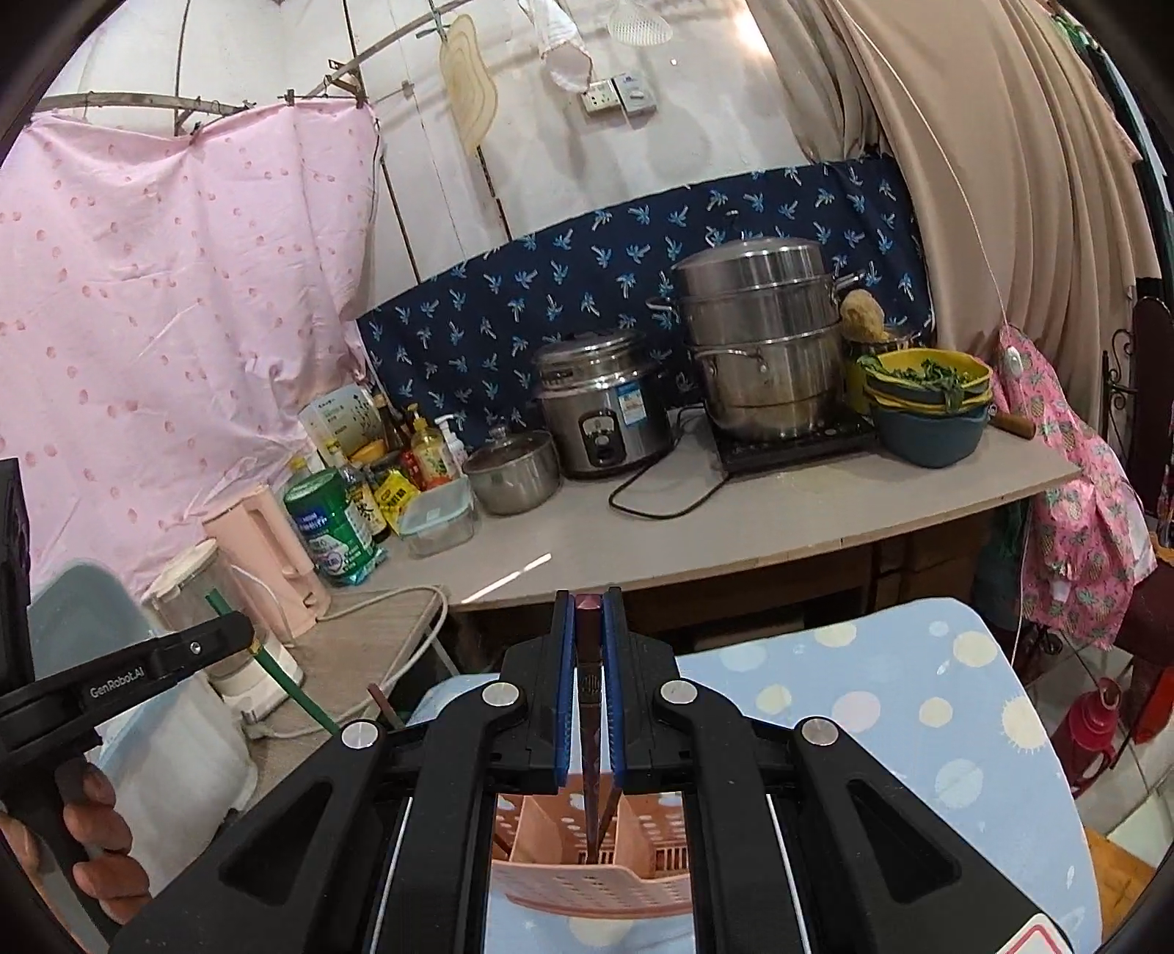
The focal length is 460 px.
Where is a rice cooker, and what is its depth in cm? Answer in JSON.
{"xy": [601, 398], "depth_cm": 80.4}
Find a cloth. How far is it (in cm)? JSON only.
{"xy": [919, 680], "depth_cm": 32.4}
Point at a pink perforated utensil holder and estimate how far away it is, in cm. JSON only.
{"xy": [642, 882], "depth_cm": 18.4}
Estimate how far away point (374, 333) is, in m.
1.092
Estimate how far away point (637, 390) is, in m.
0.818
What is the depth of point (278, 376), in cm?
83.4
